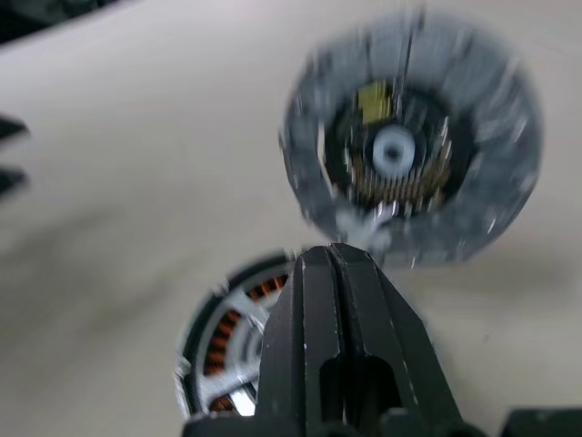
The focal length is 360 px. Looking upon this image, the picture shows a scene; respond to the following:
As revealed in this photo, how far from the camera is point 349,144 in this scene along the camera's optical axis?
13.9 centimetres

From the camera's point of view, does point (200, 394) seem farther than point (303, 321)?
Yes

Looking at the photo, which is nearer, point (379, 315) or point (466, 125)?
point (379, 315)

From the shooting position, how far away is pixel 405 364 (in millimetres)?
60

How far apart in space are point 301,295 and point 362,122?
0.084 metres

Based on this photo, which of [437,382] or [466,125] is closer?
[437,382]

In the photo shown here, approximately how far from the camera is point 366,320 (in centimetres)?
6.6

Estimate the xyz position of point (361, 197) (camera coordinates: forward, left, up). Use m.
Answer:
(0.143, -0.030, 0.008)

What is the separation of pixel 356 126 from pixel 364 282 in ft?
0.259

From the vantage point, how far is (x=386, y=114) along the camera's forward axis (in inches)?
5.19

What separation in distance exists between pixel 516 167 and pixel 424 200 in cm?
3.1

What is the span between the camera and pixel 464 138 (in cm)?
12.3

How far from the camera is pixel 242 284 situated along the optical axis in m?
0.157

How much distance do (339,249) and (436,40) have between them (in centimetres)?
7.7

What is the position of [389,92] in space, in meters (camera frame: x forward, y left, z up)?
(0.128, -0.037, 0.045)

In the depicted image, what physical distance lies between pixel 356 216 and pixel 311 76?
0.056 m

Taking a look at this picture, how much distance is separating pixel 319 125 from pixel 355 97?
0.65 inches

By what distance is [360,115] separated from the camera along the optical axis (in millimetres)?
135

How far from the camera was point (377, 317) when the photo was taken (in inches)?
2.66

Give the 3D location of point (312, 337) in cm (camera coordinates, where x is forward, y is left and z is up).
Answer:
(6.4, -0.5, -2.1)

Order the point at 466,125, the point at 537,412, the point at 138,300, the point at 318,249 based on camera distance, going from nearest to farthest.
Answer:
the point at 537,412 → the point at 318,249 → the point at 466,125 → the point at 138,300

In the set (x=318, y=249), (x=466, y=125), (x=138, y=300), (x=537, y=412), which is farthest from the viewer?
(x=138, y=300)

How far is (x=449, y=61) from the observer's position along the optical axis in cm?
11.5
